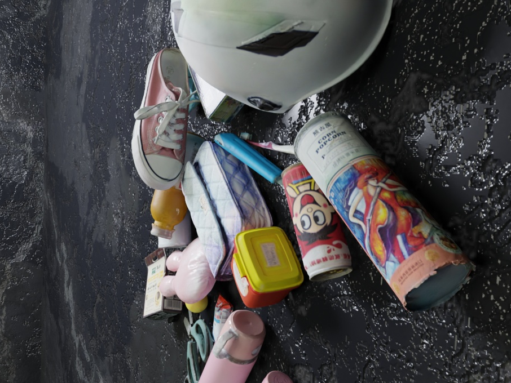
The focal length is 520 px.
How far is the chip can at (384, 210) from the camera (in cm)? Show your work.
Edge pixels: (307, 122), (450, 298)
Physical size parallel to the image plane ≈ 22.2 cm
Size in pixels = √((450 − 307)² + (298 − 122)²) = 227 px
Depth = focal length × physical size / size in pixels = 520 × 22.2 / 227 = 50.9 cm
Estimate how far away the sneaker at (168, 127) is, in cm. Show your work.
Edge pixels: (176, 48), (150, 187)
Physical size parallel to the image plane ≈ 22.6 cm
Size in pixels = √((176 − 150)² + (187 − 48)²) = 141 px
Depth = focal length × physical size / size in pixels = 520 × 22.6 / 141 = 83.3 cm
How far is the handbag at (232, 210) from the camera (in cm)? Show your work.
Edge pixels: (185, 163), (230, 279)
Physical size parallel to the image plane ≈ 19.0 cm
Size in pixels = √((230 − 185)² + (279 − 163)²) = 124 px
Depth = focal length × physical size / size in pixels = 520 × 19.0 / 124 = 79.7 cm
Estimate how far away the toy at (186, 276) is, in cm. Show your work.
Edge pixels: (174, 251), (195, 303)
Physical size parallel to the image plane ≈ 9.6 cm
Size in pixels = √((195 − 174)² + (303 − 251)²) = 56 px
Depth = focal length × physical size / size in pixels = 520 × 9.6 / 56 = 89.1 cm
